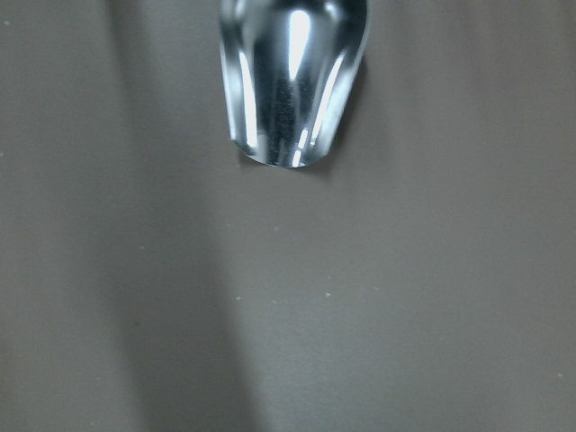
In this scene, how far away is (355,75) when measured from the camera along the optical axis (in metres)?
0.285

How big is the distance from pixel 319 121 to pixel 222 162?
0.076m

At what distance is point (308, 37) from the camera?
0.911 feet

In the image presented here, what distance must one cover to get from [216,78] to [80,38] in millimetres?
101

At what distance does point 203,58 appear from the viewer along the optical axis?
0.298 meters

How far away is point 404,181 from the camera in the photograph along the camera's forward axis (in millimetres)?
304

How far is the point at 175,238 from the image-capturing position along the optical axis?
306 mm

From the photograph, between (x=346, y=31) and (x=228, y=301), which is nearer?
(x=346, y=31)

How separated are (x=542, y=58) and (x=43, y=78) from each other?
1.179ft

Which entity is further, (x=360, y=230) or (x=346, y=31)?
(x=360, y=230)

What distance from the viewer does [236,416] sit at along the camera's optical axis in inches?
12.38

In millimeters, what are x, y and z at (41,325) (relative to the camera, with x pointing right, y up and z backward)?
(-184, -83, -310)

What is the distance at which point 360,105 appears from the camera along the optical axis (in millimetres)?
299

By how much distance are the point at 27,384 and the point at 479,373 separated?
34.1 centimetres

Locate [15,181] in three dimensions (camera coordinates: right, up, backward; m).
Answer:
(-0.200, 0.024, -0.303)

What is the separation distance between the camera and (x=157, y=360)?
12.27 inches

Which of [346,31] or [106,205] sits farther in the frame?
[106,205]

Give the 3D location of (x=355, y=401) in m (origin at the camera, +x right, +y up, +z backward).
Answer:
(0.050, -0.142, -0.314)

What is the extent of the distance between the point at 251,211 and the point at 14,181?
0.174m

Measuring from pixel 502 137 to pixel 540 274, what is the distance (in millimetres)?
106

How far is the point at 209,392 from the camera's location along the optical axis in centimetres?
31.3
